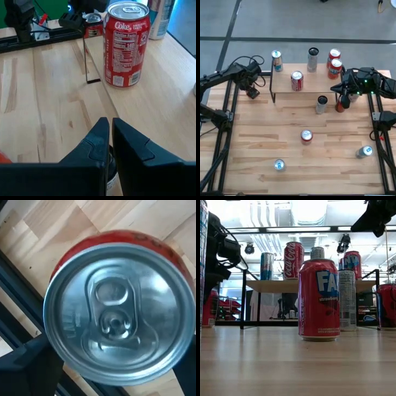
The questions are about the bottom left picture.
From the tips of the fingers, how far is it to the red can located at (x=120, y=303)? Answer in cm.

4.7 centimeters

